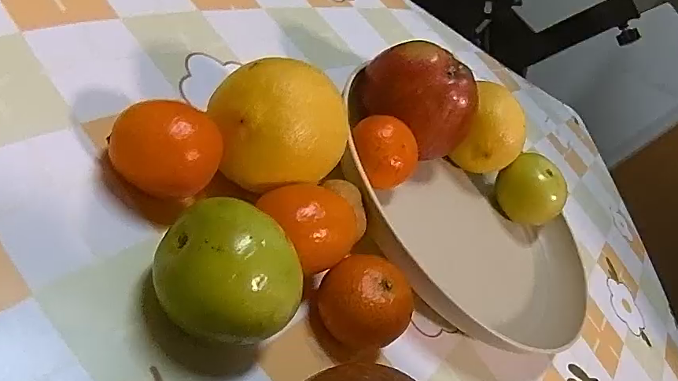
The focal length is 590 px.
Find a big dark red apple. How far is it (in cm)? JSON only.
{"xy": [414, 83], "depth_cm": 28.6}
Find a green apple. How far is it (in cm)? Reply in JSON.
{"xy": [226, 274], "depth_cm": 16.6}
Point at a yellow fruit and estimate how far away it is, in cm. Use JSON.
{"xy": [279, 114], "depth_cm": 20.7}
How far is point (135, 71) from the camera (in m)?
0.23
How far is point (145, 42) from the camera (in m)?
0.25
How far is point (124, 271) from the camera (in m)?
0.19
